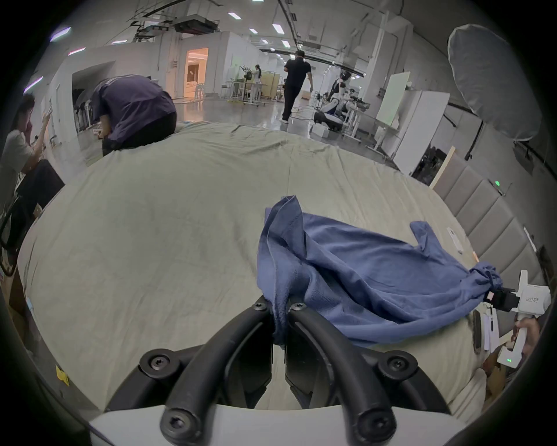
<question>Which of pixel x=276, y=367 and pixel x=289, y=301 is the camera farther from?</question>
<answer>pixel x=276, y=367</answer>
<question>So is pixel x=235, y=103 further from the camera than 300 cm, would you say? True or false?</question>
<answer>true</answer>
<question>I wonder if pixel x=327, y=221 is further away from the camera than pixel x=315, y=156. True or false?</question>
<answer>false</answer>
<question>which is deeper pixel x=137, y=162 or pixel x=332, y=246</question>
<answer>pixel x=137, y=162</answer>
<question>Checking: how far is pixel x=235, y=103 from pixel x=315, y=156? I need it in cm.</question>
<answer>513.2 cm</answer>
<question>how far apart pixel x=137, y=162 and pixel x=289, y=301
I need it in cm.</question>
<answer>65.2 cm</answer>
